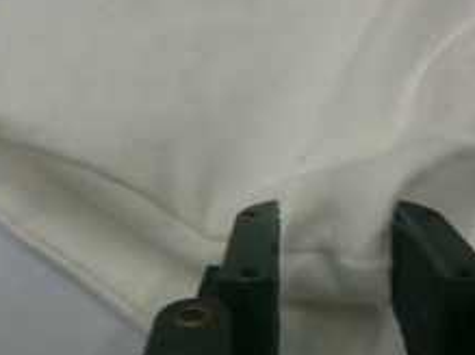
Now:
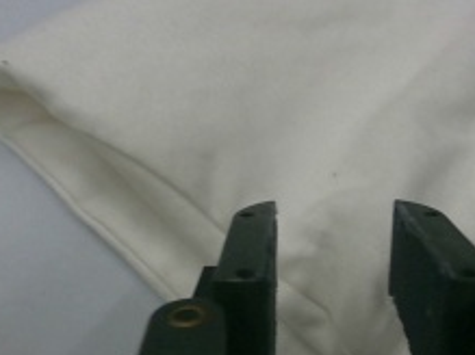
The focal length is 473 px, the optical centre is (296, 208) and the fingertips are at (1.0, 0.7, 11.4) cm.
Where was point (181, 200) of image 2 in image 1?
[141, 200]
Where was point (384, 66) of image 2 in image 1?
[338, 32]
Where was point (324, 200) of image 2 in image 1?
[295, 182]
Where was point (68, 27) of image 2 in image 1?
out of view
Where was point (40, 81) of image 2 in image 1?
out of view
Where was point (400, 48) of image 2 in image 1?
[352, 12]
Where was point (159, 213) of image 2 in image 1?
[118, 218]
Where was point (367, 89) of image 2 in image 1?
[323, 60]
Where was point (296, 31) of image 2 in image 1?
[238, 4]
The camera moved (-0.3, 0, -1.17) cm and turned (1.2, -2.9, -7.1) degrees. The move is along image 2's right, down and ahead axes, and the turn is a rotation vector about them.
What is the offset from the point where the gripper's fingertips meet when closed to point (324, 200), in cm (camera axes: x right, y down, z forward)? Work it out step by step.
In image 1: (295, 182)
Lens distortion: small
Corrected for the turn = (295, 182) rotated by (-1.2, 2.9, 7.1) degrees = (321, 193)
Shift in y = 193 - 200 = -7 px, too small to triangulate
Depth by eye ≈ 13.1 cm
Right of the camera = (x - centre x) × depth / focal length = (324 - 296) × 13.1 / 473 = 0.8 cm
Down from the camera = (y - centre y) × depth / focal length = (200 - 208) × 13.1 / 473 = -0.2 cm
From the fingertips = (right, down, depth) - fingertips = (0.8, -0.2, 13.1) - (1.0, 0.7, 11.4) = (-0.2, -0.9, 1.7) cm
Between the fingers? no
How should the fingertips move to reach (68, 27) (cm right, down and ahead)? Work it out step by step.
In image 1: out of view, so can't triangulate
Depth by eye ≈ 13.3 cm
Right of the camera = (x - centre x) × depth / focal length = (68 - 296) × 13.3 / 473 = -6.4 cm
Down from the camera = (y - centre y) × depth / focal length = (27 - 208) × 13.3 / 473 = -5.1 cm
From the fingertips = (right, down, depth) - fingertips = (-6.4, -5.1, 13.3) - (1.0, 0.7, 11.4) = (-7.4, -5.8, 1.9) cm
Between the fingers? no
